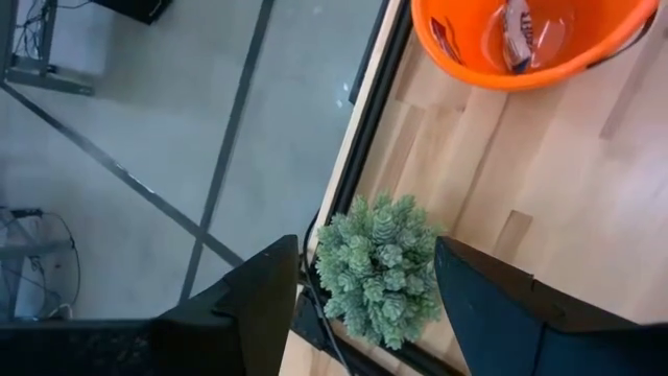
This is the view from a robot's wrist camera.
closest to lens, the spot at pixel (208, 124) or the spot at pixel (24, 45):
the spot at pixel (208, 124)
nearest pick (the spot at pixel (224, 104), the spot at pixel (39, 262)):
the spot at pixel (224, 104)
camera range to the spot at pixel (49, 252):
272 cm
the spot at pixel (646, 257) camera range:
32 cm
